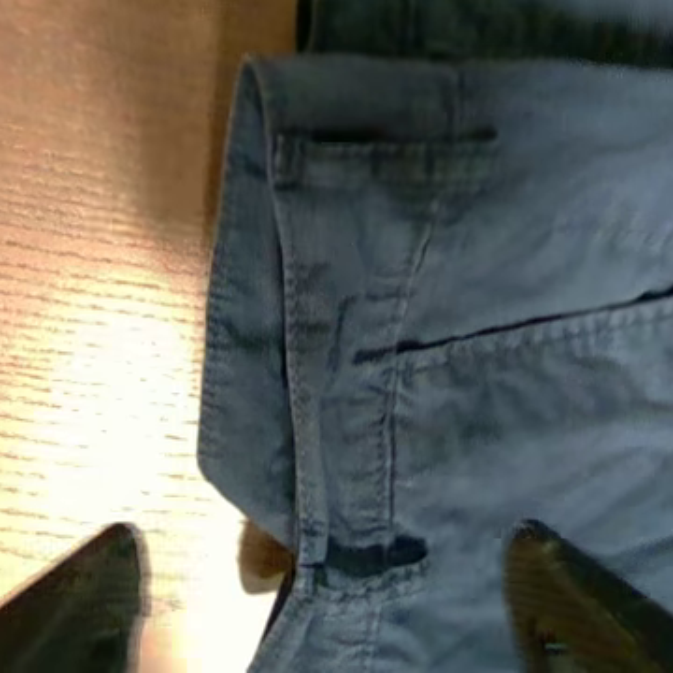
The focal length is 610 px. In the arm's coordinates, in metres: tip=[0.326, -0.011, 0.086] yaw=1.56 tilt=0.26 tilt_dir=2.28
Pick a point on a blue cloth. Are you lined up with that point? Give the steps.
Blue cloth: at (565, 305)
Spot straight below the gripper: (267, 373)
Offset right in the picture ≈ 0.094 m
Offset up in the picture ≈ 0.016 m
Picture right, in the arm's axes = (cos(yaw), sin(yaw)) = (cos(1.56), sin(1.56)) = (0.011, 1.000)
Picture up, in the arm's axes = (-sin(yaw), cos(yaw)) = (-1.000, 0.011)
Move = offset right × picture right + offset up × picture up = 0.094 × (0.011, 1.000) + 0.016 × (-1.000, 0.011) = (-0.015, 0.094) m
New position = tip + move = (0.326, -0.011) + (-0.015, 0.094) = (0.311, 0.083) m
Distance to move = √((-0.015)² + 0.094²) = 0.095 m
Lined up (within 0.02 m)? 0.095 ≥ 0.02, so no
